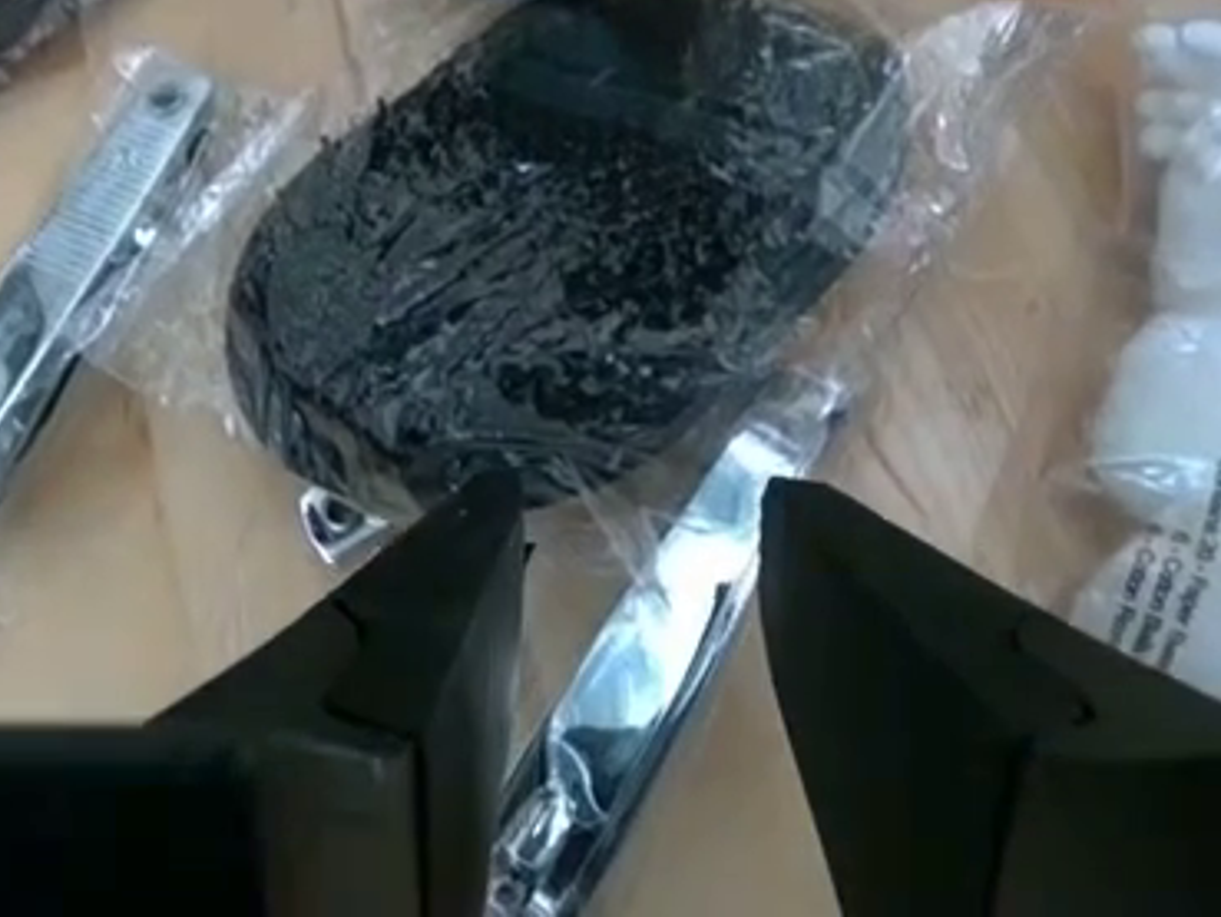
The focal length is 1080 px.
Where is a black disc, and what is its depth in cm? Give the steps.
Pixel: (557, 240)
Edges: (278, 455), (874, 31)
Span in the image = sqrt((874 - 278)^2 + (455 - 31)^2) = 731 px
Physical span: about 9.2 cm
Depth = focal length * physical span / span in the image = 1080 * 9.2 / 731 = 13.6 cm
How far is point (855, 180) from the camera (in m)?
0.126
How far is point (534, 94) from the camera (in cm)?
13.8
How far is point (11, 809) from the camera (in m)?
0.036
